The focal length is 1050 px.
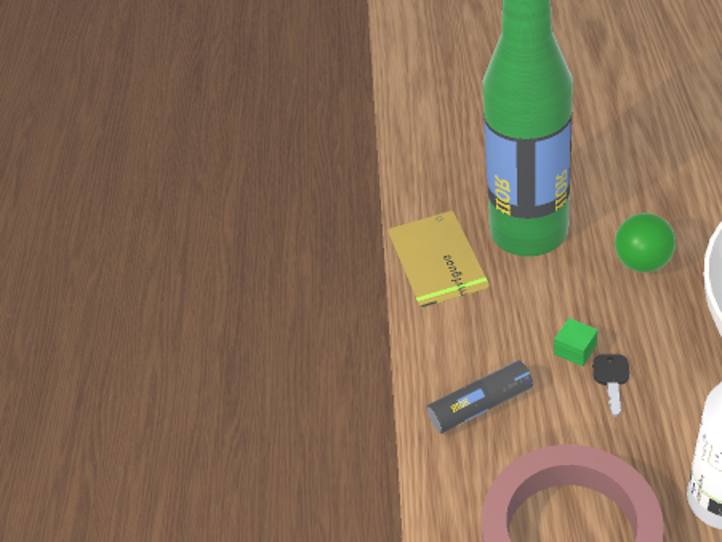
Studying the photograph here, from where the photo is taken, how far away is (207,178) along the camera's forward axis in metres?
1.820

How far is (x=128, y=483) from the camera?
1422 millimetres

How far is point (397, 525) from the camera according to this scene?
132.6cm

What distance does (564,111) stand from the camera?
2.279ft

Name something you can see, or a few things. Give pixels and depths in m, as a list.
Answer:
- card [437, 259]: 0.792 m
- bottle [527, 114]: 0.684 m
- key [612, 376]: 0.698 m

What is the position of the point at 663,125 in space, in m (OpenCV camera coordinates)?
(0.249, -0.120, 0.862)

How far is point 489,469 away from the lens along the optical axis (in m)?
0.666

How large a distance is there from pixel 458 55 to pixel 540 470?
1.494 ft

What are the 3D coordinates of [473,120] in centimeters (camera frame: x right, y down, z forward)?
(9.5, -12.8, 89.6)

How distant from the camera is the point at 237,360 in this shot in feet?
5.057

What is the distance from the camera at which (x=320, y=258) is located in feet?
5.443

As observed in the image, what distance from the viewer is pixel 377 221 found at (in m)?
1.698
